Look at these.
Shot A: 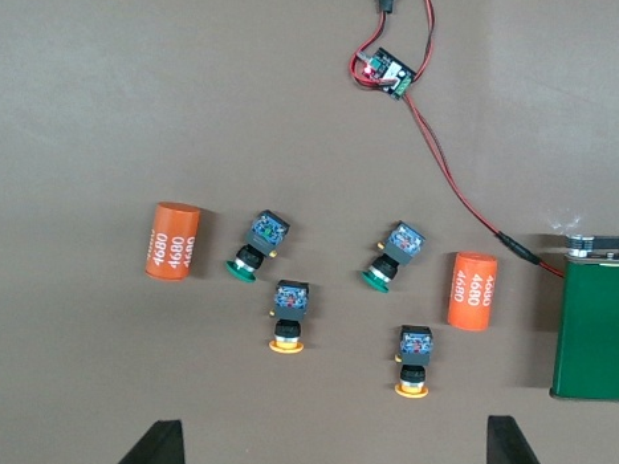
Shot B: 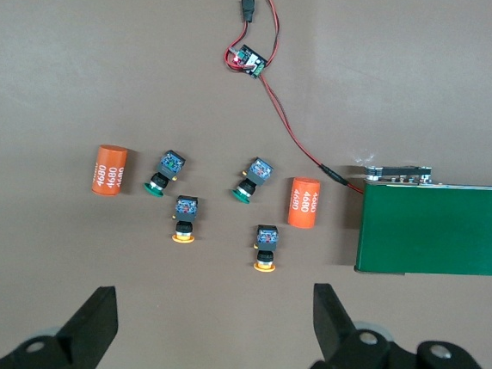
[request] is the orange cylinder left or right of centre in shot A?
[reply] left
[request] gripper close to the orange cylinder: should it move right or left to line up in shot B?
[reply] left
